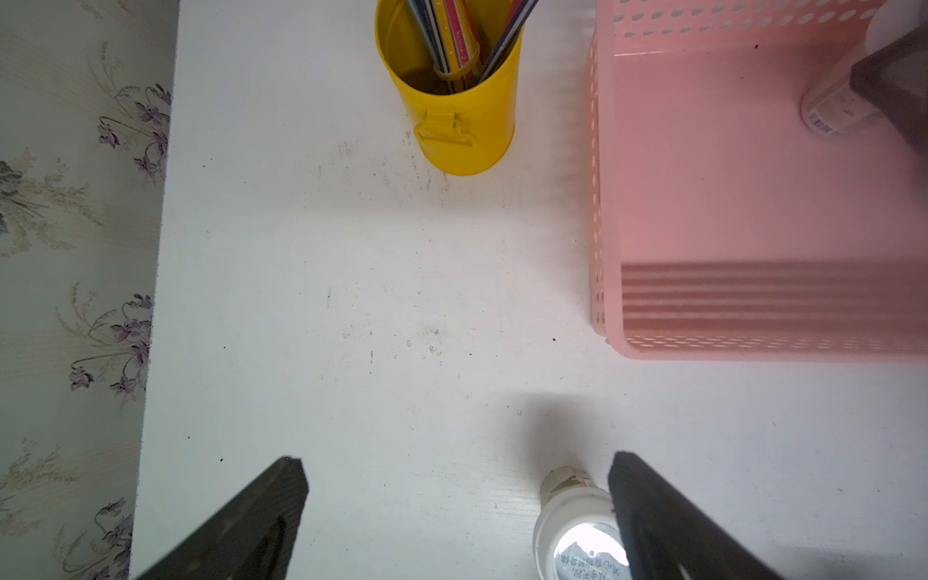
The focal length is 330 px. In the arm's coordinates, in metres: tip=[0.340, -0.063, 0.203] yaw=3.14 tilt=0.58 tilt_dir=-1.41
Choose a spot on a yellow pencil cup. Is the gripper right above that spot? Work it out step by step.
Yellow pencil cup: pixel (452, 100)
Where the gripper would land: (482, 370)
Error right in the image ≈ -0.011 m
Error up in the image ≈ 0.159 m
Image right, in the arm's axes = (cos(yaw), sin(yaw)) = (cos(3.14), sin(3.14)) = (-1.000, 0.002)
Image up, in the arm's axes = (-sin(yaw), cos(yaw)) = (-0.002, -1.000)
Move = error right × image right + error up × image up = -0.011 × (-1.000, 0.002) + 0.159 × (-0.002, -1.000) = (0.011, -0.159) m
Goal = tip + move = (0.340, -0.063) + (0.011, -0.159) = (0.351, -0.222) m
Distance to move = √(0.011² + (-0.159)²) = 0.159 m
Lined up (within 0.02 m)? 0.159 ≥ 0.02, so no
